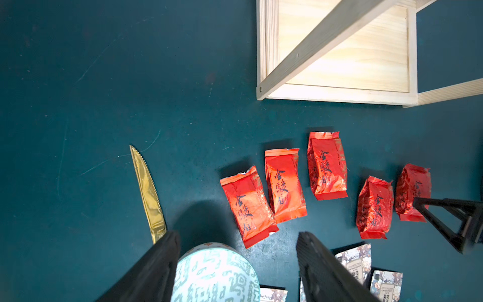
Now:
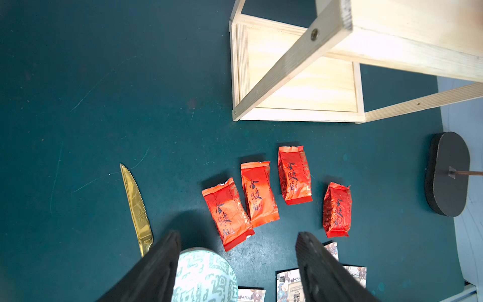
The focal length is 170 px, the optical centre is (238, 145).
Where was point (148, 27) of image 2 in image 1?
out of view
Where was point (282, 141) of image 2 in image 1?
[314, 125]
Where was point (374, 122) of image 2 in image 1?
[429, 106]
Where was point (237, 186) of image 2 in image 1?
[261, 176]
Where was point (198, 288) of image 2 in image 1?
[214, 284]
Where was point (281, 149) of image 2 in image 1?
[312, 134]
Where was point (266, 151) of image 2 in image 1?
[294, 137]
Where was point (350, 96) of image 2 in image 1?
[401, 72]
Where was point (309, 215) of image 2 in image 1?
[340, 211]
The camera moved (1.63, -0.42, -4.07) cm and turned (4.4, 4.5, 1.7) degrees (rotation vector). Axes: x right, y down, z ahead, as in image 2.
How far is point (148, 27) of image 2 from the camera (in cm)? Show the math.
Match in image 1: out of view, so can't triangulate
Estimated depth ≈ 28.0 cm
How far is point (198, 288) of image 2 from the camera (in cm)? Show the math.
Match in image 1: (214, 284)
Lens distortion: small, but non-square pixels can throw off triangulation
Estimated depth ≈ 25.8 cm
